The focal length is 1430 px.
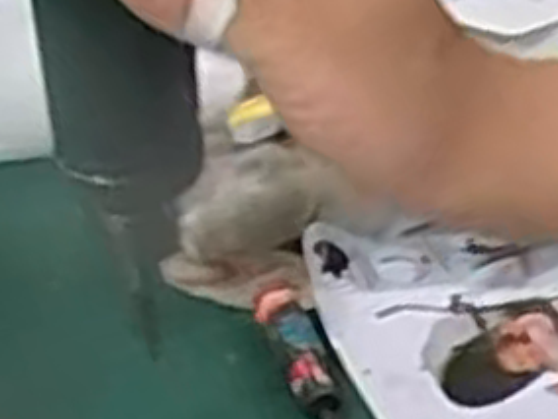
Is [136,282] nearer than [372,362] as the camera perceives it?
Yes

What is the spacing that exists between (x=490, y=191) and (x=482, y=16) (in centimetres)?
27.3

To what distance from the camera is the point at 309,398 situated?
0.470 m

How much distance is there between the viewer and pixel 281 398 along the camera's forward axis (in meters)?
0.475

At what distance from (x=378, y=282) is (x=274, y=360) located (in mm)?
63

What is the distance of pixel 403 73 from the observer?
1.126ft

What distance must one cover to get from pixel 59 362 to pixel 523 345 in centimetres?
16.2

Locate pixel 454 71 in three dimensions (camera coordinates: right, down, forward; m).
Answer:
(0.042, -0.032, 0.349)

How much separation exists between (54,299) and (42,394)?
0.047 metres

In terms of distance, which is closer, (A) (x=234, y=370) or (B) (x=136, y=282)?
(B) (x=136, y=282)

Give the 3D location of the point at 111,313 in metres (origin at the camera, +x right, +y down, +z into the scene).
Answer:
(-0.060, 0.037, 0.505)

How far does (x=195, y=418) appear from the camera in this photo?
1.558 ft

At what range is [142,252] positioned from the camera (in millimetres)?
410

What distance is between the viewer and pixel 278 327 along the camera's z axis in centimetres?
48.7

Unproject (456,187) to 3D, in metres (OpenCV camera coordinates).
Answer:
(0.043, -0.005, 0.355)

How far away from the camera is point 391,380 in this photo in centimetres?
48.9

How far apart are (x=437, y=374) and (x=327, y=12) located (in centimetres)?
19.0

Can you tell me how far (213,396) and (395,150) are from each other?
16.3cm

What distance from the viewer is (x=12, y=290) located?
52.6 centimetres

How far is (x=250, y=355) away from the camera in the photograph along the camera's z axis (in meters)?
0.489
